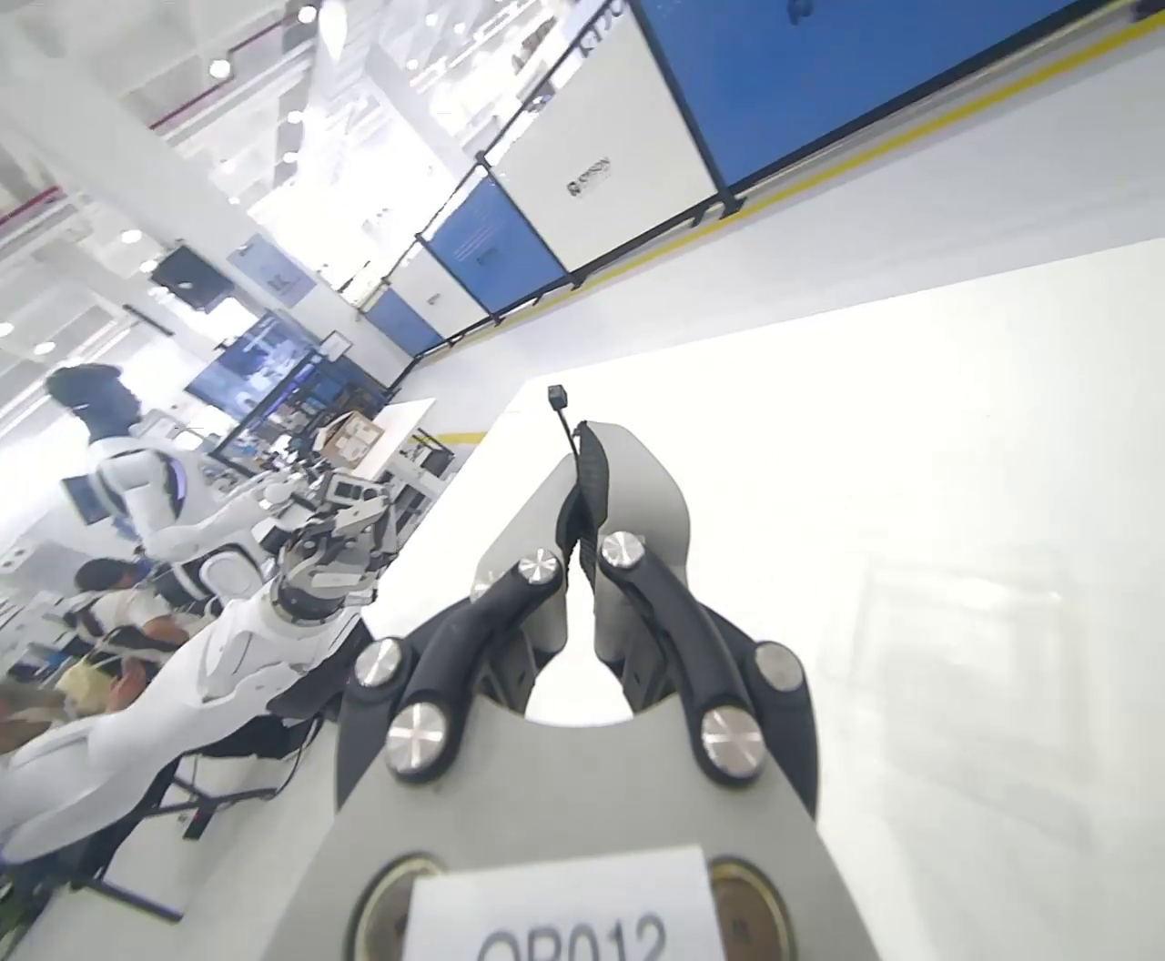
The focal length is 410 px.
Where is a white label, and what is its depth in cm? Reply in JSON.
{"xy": [644, 905], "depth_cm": 4.3}
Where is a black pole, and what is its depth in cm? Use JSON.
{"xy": [725, 195], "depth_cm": 229.5}
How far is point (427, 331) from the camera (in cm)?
454.2
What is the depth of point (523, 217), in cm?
298.2
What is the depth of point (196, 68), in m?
3.309
